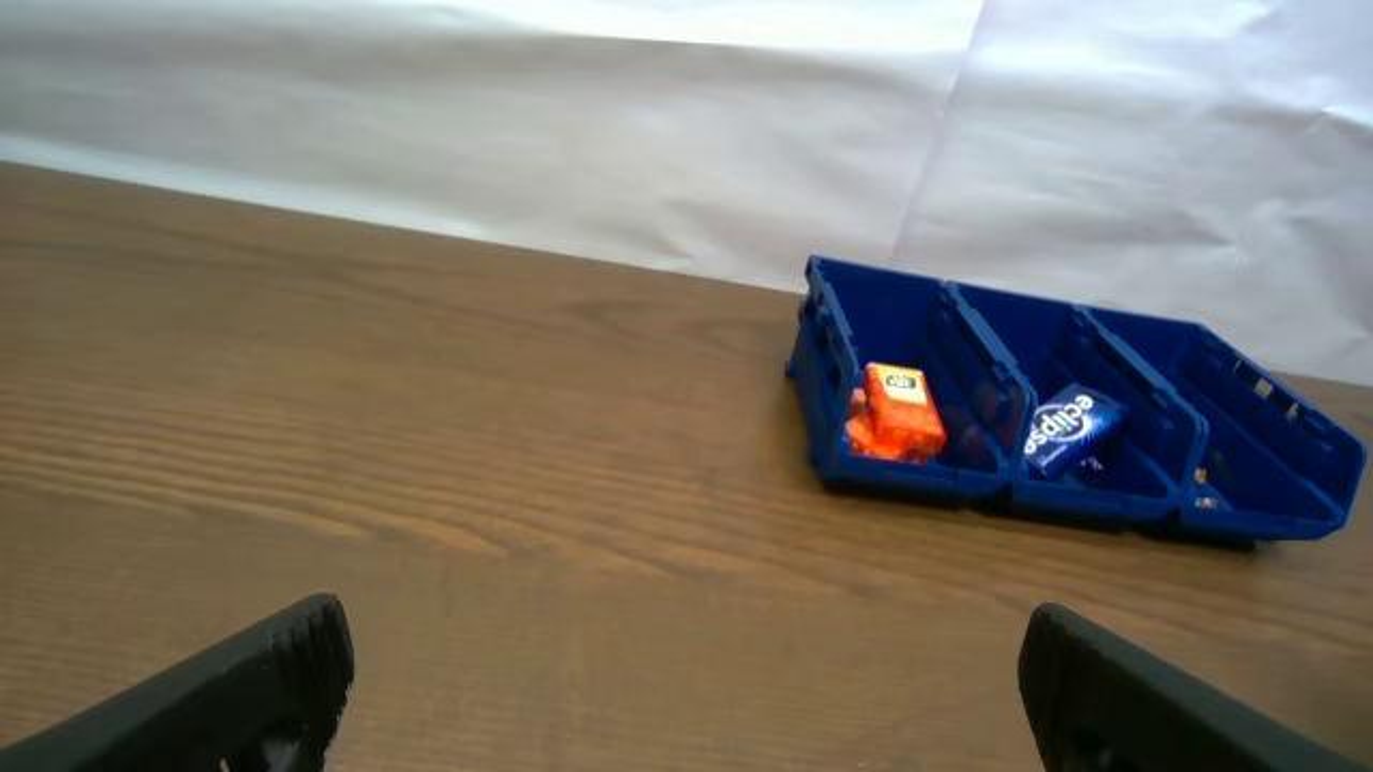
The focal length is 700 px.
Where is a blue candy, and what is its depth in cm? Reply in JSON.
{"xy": [1067, 425], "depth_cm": 40.3}
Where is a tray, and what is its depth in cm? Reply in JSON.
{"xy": [824, 387], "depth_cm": 41.2}
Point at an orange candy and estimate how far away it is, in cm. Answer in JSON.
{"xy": [902, 408], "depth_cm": 39.5}
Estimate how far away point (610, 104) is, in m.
0.55
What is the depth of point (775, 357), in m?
0.53
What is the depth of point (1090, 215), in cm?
58.5
